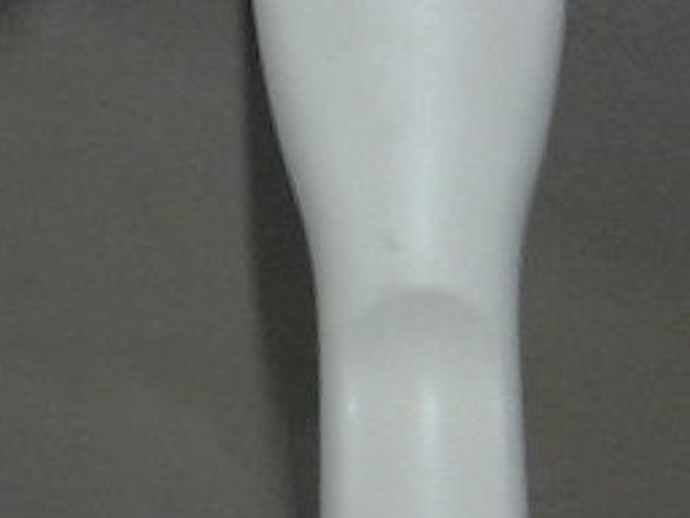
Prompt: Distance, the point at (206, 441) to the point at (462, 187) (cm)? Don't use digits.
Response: Thirteen centimetres

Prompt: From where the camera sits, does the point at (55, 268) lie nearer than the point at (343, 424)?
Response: No

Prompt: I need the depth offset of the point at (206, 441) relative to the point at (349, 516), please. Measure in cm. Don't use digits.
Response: Eleven centimetres

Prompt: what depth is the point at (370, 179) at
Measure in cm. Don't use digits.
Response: Thirteen centimetres

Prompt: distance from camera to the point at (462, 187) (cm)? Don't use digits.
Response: Thirteen centimetres

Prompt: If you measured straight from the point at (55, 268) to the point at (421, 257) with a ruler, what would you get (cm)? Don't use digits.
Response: Thirteen centimetres

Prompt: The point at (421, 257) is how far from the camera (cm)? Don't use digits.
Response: Thirteen centimetres

